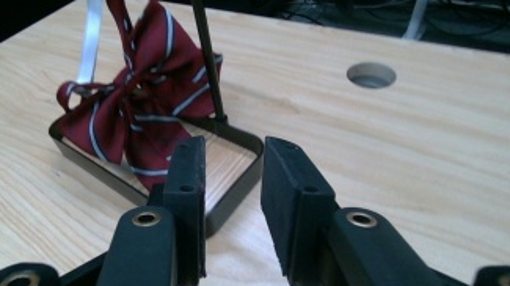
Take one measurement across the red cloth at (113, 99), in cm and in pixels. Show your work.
Real size ≈ 12.4 cm
Edge pixels: (79, 147), (172, 18)
Size in pixels = sqrt((172 - 79)^2 + (147 - 18)^2) = 159 px
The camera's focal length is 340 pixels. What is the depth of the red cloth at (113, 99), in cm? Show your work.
Distance from the camera = focal length * real size / size in pixels = 340 * 12.4 / 159 = 26.5 cm
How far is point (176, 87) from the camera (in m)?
0.291
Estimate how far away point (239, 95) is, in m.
0.374
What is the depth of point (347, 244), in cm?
6.3
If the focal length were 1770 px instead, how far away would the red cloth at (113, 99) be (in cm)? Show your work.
Distance from the camera = focal length * real size / size in pixels = 1770 * 12.4 / 159 = 138.0 cm
